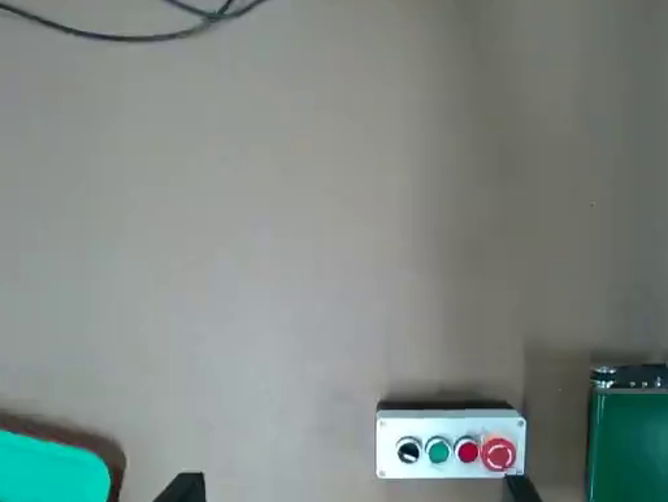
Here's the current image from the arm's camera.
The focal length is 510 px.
the white control box at <467, 442> grip opening (centimeters) = 7.5
the white control box at <467, 442> distance from viewpoint (centimeters) = 56.4
the white control box at <467, 442> real-world length (centimeters) = 17.0
